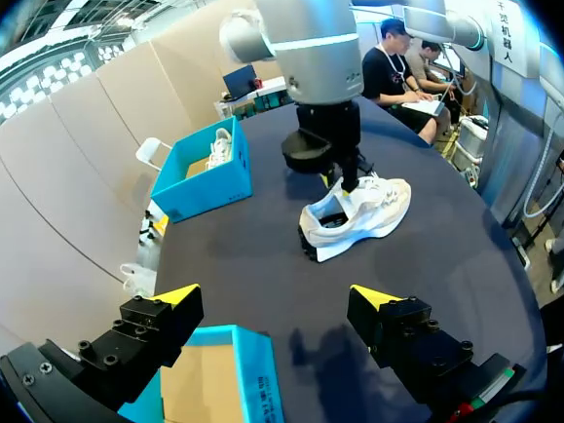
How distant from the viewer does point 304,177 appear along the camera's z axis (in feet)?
2.02

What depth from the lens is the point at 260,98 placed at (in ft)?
5.70

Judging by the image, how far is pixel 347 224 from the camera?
372 mm

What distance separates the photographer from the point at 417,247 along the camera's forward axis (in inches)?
14.87

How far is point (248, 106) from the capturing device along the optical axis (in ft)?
6.39

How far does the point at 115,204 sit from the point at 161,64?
186.4cm

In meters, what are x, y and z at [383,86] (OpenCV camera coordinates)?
(0.726, -0.884, 1.136)

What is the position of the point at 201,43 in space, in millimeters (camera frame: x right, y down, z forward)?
(-938, -1992, 1687)

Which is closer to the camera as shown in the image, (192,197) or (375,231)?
(375,231)

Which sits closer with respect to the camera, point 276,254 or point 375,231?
point 375,231

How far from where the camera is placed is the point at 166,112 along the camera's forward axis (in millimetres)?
2173

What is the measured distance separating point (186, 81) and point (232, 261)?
2633mm

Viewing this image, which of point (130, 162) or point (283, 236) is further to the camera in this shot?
point (130, 162)

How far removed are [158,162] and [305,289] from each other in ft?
9.04

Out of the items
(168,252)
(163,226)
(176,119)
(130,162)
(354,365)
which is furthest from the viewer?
(176,119)

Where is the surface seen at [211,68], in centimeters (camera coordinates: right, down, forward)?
(-84.2, -174.2, 196.5)

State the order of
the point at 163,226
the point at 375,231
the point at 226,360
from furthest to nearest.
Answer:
the point at 163,226, the point at 375,231, the point at 226,360

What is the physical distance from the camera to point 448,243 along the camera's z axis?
0.35 m

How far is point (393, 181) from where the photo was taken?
42.8 cm

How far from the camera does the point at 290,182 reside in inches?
24.38

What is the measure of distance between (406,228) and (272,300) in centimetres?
34.1

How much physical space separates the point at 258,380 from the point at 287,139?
355 mm

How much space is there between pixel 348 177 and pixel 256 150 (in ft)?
1.81
